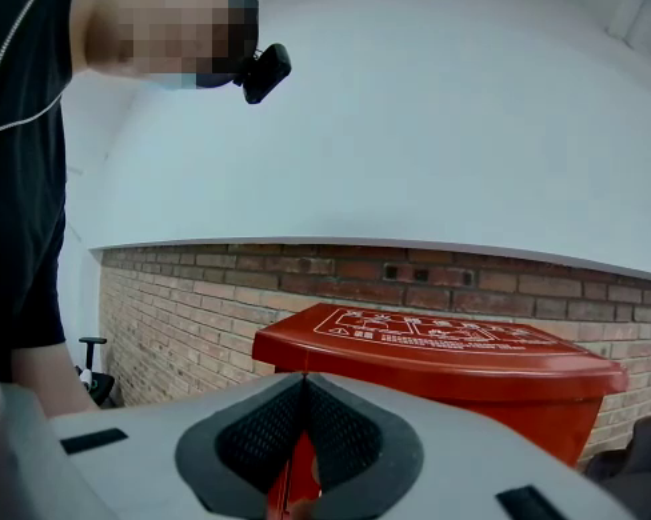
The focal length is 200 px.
- point (168, 374)-point (450, 223) closer to camera: point (450, 223)
- point (471, 331)-point (263, 194) closer to camera: point (471, 331)
- point (448, 394)-point (404, 306) closer to camera: point (448, 394)
- point (316, 138) depth: 45.5 cm
